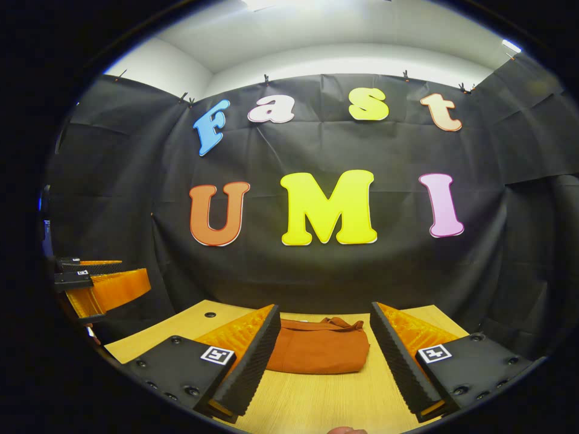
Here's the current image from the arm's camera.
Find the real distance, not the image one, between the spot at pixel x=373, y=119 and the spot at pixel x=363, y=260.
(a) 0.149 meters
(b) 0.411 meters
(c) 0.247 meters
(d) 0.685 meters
d
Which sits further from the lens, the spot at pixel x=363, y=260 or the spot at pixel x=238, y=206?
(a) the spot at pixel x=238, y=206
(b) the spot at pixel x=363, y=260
a
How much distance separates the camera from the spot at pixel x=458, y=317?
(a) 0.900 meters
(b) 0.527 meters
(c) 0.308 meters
b
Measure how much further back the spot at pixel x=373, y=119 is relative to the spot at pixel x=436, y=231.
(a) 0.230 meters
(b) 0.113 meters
b
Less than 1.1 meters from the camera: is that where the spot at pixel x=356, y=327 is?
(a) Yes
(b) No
a
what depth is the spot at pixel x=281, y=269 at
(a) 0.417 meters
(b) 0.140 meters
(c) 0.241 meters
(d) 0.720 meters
d
